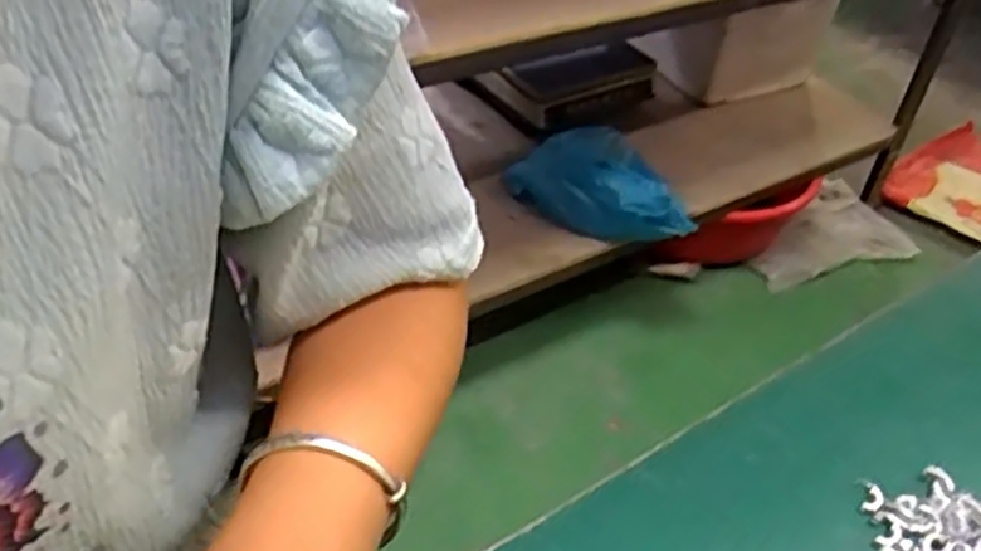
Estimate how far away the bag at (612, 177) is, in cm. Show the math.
Edge pixels: (503, 174), (697, 227)
Actual size ≈ 31.0 cm
Apparent size = √((697 − 503)² + (227 − 174)²) = 201 px
Focal length ≈ 860 px
Depth = focal length × actual size / apparent size = 860 × 31.0 / 201 = 132.6 cm
